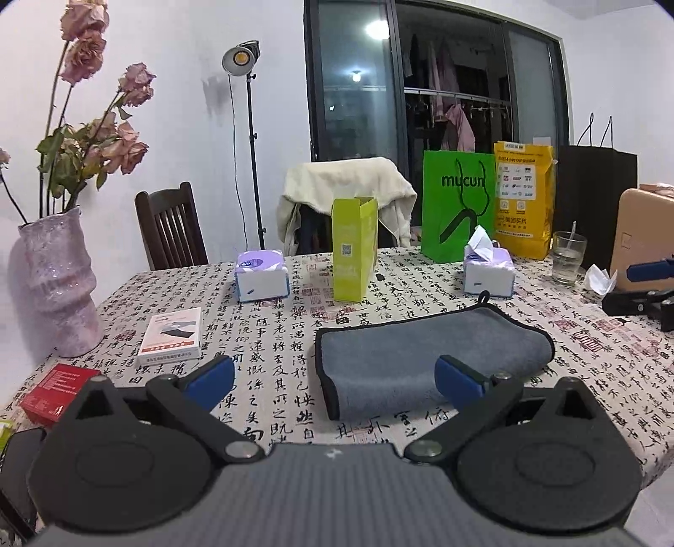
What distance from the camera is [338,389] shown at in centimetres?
30.0

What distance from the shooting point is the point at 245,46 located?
1362mm

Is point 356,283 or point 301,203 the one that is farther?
point 301,203

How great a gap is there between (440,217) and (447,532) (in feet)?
2.430

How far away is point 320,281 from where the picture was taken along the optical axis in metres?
0.673

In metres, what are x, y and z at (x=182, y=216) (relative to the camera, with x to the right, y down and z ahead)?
(-0.612, -0.255, 1.139)

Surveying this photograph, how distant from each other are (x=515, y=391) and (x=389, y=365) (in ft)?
0.971

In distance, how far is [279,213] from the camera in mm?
1506

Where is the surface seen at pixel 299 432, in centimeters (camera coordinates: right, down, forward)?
(-3.6, 15.4, 29.0)

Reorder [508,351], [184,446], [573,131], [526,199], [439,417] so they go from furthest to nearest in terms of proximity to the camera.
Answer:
[573,131] → [526,199] → [508,351] → [439,417] → [184,446]

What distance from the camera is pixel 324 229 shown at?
1559mm

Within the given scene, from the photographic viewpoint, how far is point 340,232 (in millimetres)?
525

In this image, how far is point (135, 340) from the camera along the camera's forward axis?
1.502 ft

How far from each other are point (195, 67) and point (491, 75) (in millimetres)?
3234

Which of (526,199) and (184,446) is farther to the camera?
(526,199)

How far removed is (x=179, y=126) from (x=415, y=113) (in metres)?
2.507

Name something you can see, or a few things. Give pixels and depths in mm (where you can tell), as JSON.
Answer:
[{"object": "white box", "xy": [173, 337], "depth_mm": 427}, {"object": "red box", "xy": [53, 391]}, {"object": "yellow-green carton", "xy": [352, 248], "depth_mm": 530}, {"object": "pink vase", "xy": [57, 285]}, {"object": "grey towel", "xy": [426, 358], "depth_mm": 376}]

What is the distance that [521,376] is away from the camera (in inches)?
12.75
